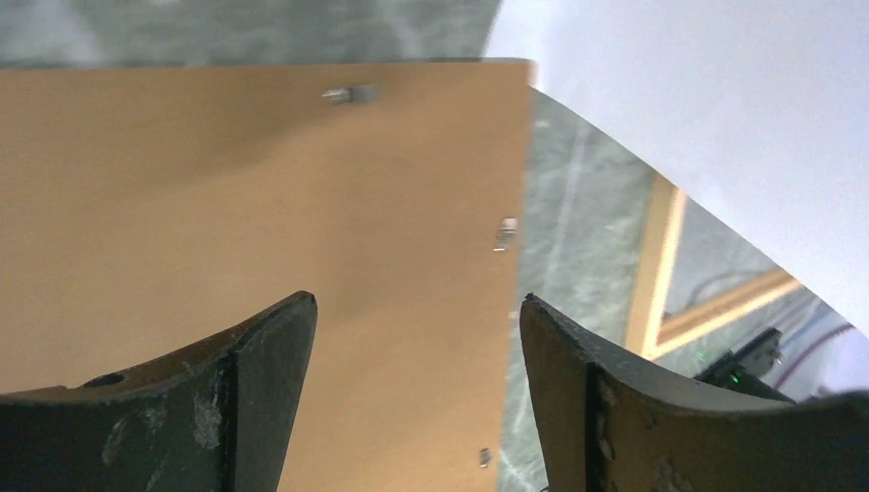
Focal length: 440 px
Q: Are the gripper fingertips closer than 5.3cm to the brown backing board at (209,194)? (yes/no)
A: No.
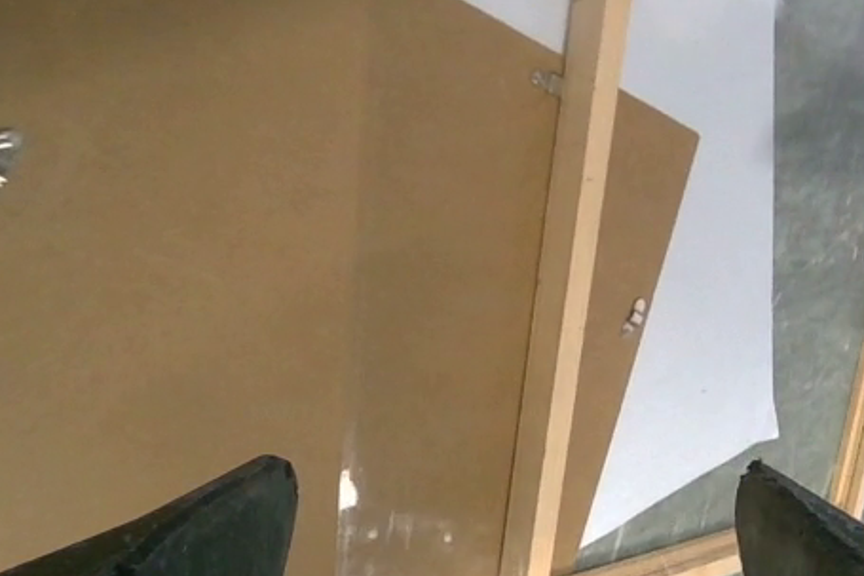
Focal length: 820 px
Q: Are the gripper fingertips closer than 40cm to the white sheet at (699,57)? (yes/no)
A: Yes.
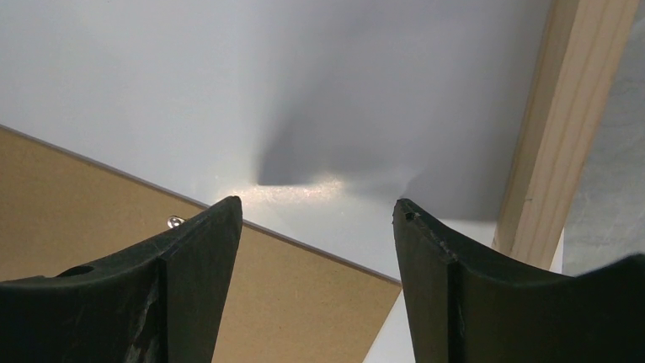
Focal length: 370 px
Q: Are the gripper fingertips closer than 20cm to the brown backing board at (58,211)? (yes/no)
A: Yes.
